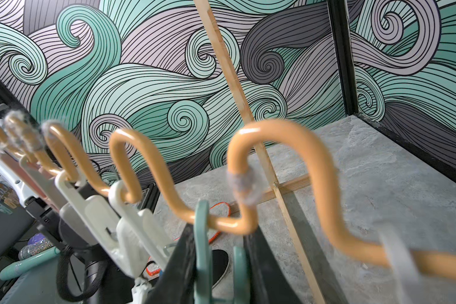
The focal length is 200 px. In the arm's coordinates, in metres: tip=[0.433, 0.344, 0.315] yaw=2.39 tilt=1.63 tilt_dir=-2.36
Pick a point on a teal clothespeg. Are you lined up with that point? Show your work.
Teal clothespeg: pixel (203, 283)
Where the gripper would land, going straight down: (220, 242)
Gap right in the picture ≈ 0.000 m
Gap up in the picture ≈ -0.026 m
Picture right, in the arm's axes = (cos(yaw), sin(yaw)) = (cos(2.39), sin(2.39)) = (-0.731, 0.683)
Picture up, in the arm's axes = (-sin(yaw), cos(yaw)) = (-0.683, -0.731)
Move = gap right * picture right + gap up * picture up = 0.000 * (-0.731, 0.683) + (-0.026) * (-0.683, -0.731) = (0.018, 0.019) m
Target = tip + move = (0.433, 0.344) + (0.018, 0.019) = (0.451, 0.363) m
Distance to move = sqrt(0.018^2 + 0.019^2) = 0.026 m
Lined up (within 0.02 m)? 0.026 >= 0.02, so no
